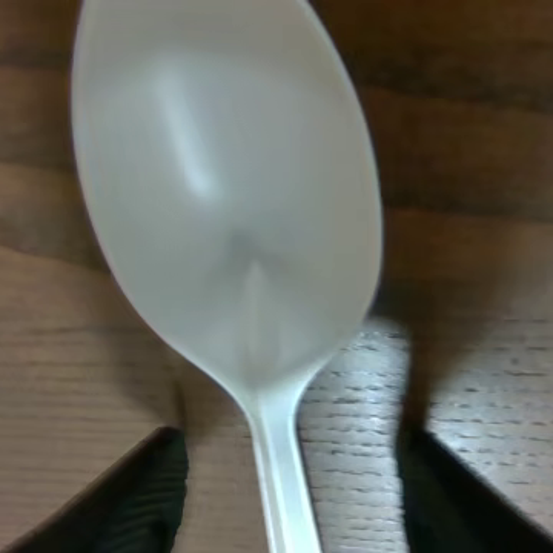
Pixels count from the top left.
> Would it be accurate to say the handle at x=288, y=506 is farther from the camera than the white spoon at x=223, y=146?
yes
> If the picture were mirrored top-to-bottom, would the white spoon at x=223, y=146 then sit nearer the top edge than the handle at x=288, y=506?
no
